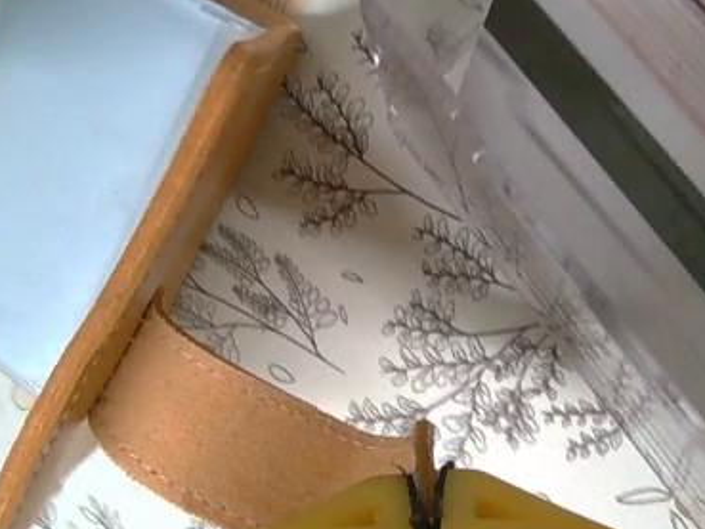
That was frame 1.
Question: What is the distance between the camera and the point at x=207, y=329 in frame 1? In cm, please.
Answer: ~17.2 centimeters.

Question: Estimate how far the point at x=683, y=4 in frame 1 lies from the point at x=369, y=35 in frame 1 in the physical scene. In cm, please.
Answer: ~7.9 centimeters.

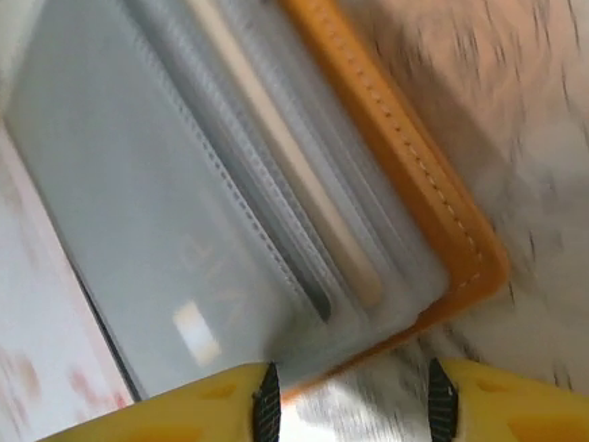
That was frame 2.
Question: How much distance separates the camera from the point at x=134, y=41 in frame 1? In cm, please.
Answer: ~15.4 centimeters.

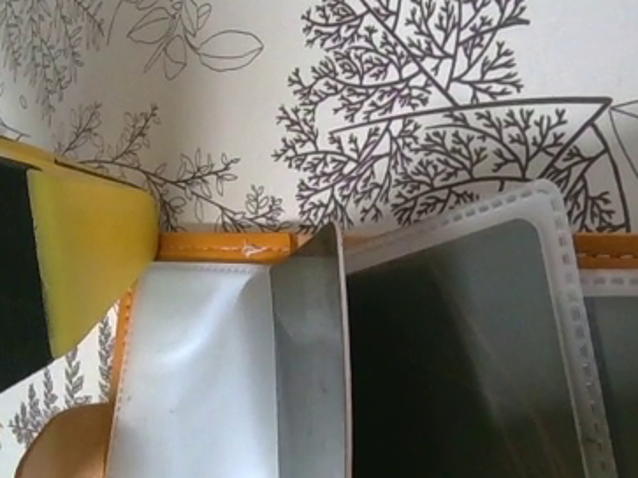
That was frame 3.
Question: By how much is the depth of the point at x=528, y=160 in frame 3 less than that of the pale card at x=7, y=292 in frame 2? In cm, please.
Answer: 5.3 centimeters.

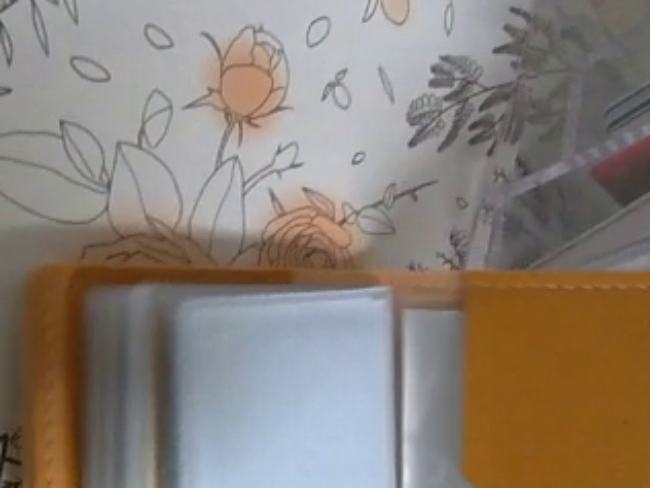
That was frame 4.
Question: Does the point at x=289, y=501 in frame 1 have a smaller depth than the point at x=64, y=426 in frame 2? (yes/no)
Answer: Yes.

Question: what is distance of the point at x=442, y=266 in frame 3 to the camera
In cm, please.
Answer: ~10.1 centimeters.

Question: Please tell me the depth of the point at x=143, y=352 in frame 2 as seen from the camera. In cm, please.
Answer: ~12.4 centimeters.

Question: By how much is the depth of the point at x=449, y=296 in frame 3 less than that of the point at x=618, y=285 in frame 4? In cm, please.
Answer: 6.0 centimeters.

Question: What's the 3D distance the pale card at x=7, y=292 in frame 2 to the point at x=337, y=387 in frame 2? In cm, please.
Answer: ~9.8 centimeters.

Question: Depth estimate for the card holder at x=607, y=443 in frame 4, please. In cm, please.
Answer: ~15.6 centimeters.

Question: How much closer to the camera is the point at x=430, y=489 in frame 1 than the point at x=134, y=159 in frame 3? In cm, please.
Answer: 8.5 centimeters.

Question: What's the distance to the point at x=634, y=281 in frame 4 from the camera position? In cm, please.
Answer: ~15.9 centimeters.

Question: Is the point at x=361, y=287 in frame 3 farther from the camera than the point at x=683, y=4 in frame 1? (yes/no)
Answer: Yes.

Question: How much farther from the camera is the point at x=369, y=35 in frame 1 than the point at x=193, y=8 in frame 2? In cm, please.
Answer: 4.8 centimeters.

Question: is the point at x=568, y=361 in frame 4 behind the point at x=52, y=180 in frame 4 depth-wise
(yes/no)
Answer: Yes.

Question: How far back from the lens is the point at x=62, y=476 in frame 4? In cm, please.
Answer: ~11.5 centimeters.

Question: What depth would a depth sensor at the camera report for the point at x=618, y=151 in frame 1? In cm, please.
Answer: ~9.0 centimeters.

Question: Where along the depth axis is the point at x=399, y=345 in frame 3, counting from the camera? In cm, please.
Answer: ~10.5 centimeters.

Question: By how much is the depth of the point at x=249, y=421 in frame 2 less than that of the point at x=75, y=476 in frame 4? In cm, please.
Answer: 4.2 centimeters.

